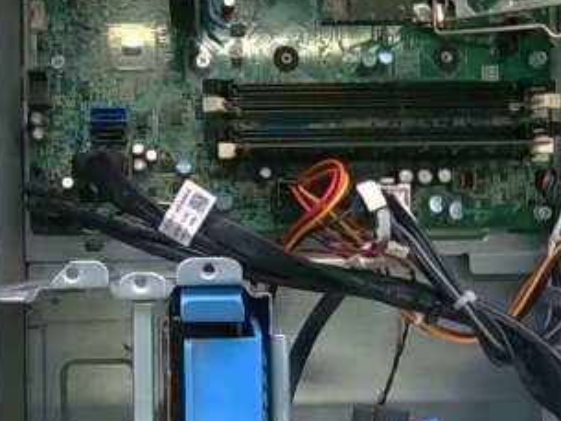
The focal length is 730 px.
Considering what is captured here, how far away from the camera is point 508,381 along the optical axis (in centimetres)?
36.9

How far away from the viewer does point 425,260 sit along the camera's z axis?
0.960 feet

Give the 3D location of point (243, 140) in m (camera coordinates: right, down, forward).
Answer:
(-0.017, -0.030, 0.319)

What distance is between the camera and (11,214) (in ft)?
0.966

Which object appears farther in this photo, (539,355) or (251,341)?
(539,355)

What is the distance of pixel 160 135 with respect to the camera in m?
0.334

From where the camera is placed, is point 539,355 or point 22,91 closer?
point 539,355

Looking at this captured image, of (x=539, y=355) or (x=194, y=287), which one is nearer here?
(x=194, y=287)

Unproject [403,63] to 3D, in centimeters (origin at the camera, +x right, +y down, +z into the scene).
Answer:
(5.6, -6.8, 35.2)

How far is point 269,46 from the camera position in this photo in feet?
1.130

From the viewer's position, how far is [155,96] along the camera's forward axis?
335 mm

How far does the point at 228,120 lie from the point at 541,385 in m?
0.166

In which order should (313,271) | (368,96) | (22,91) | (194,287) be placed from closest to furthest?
1. (194,287)
2. (313,271)
3. (22,91)
4. (368,96)

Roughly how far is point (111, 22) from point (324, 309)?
0.534 feet

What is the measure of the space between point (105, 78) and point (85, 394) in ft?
0.490

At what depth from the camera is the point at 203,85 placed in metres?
0.338

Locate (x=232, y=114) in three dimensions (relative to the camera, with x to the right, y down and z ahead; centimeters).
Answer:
(-2.2, -4.3, 32.7)

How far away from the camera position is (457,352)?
0.366 metres

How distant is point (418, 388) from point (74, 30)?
23.7 cm

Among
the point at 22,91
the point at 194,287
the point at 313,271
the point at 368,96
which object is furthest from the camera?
the point at 368,96

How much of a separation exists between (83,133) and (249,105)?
0.252ft

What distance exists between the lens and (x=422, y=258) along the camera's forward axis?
0.294 metres

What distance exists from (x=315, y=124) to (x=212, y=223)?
0.094 m
